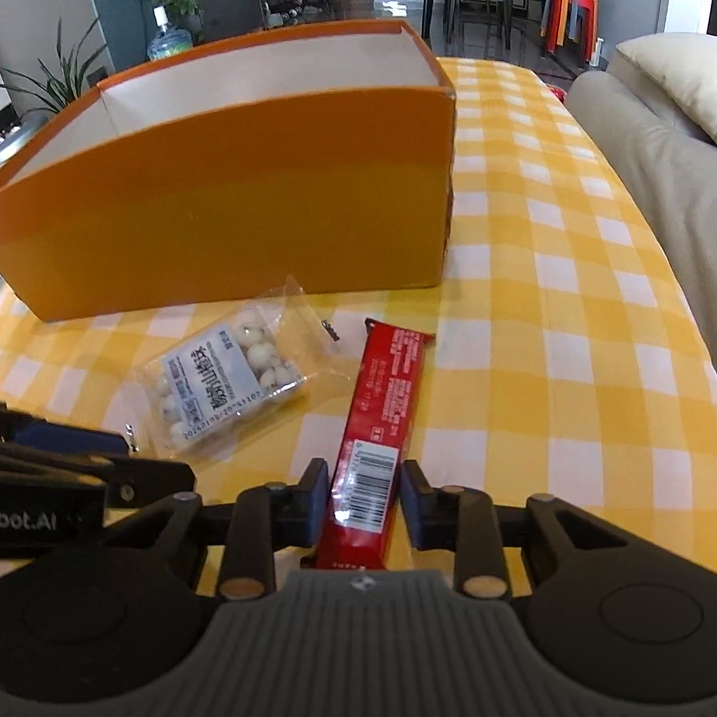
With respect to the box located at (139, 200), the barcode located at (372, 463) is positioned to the right in the frame.
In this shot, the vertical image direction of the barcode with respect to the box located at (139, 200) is down.
